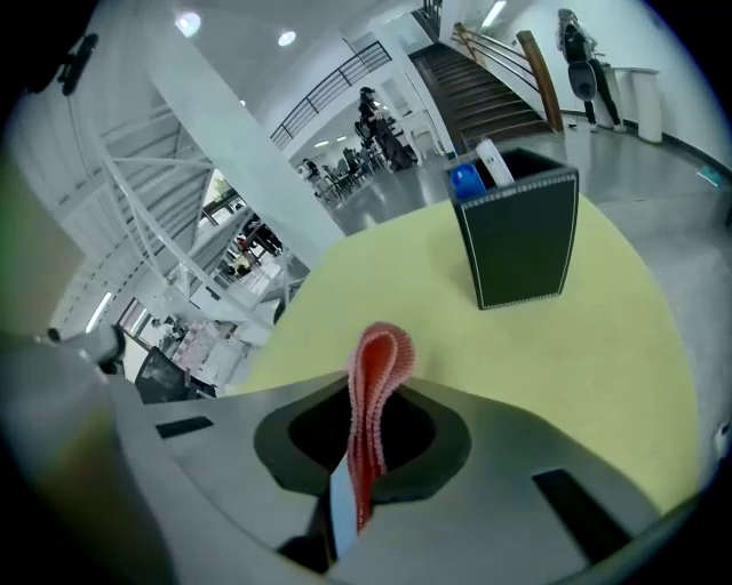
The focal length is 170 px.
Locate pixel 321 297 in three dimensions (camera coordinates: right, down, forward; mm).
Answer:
(-92, 21, 344)

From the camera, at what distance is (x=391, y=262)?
0.29 m

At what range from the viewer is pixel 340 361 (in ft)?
0.69

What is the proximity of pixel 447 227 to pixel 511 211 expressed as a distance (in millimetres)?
191

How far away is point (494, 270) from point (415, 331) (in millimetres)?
101

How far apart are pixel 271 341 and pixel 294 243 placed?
724 mm

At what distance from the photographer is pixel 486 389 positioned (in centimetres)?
10.9

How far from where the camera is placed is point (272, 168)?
72.7 centimetres

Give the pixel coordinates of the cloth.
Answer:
[382,360]

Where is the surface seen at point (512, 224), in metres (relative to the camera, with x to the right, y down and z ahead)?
(0.093, -0.040, 0.088)

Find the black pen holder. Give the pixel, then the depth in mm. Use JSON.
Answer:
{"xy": [520, 235], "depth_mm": 91}

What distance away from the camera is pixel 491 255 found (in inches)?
4.35

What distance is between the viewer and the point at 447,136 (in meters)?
1.59

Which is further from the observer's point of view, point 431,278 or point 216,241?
point 216,241

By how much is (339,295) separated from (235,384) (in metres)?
2.41

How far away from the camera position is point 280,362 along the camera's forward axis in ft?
0.91

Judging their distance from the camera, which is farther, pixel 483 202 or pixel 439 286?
pixel 439 286

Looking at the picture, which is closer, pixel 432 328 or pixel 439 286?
pixel 432 328

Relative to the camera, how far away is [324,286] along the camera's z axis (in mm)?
372
